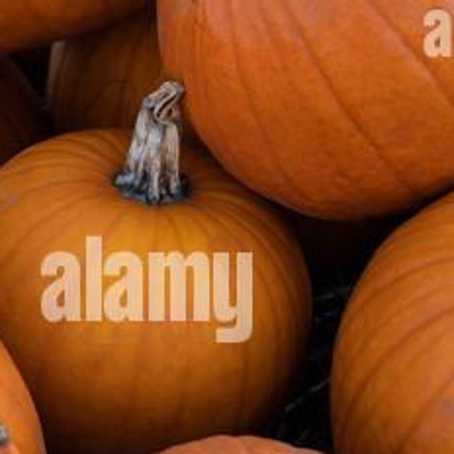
grip width for the pumpkin stem at (155, 151) ... 0.03 meters
depth to the pumpkin stem at (155, 151) ... 1.32 meters
